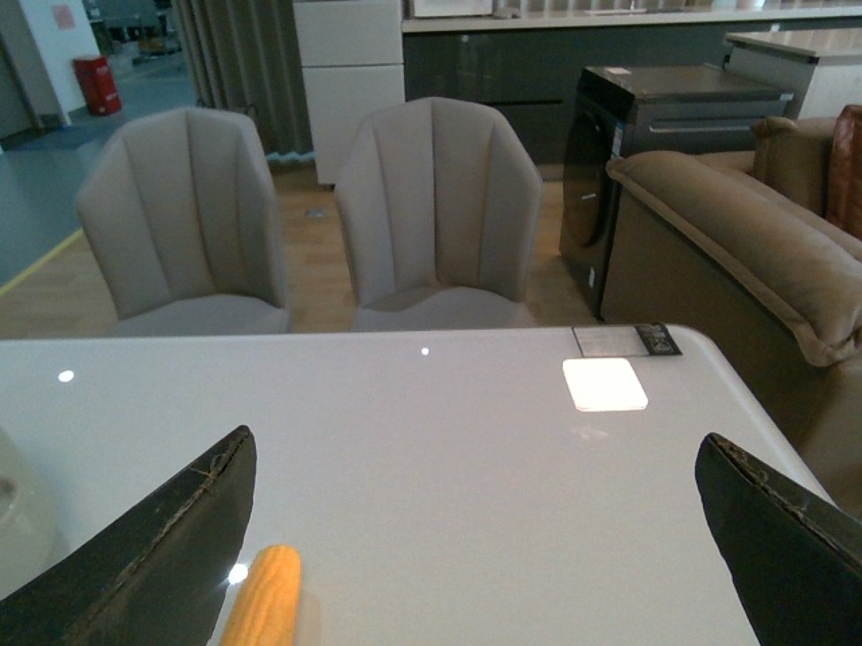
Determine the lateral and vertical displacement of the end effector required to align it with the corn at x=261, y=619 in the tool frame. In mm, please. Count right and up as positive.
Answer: [-126, -290]
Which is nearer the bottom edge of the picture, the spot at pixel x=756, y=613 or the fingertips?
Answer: the spot at pixel x=756, y=613
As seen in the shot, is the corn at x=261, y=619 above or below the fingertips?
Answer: below
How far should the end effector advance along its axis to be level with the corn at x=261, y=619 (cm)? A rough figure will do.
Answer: 14
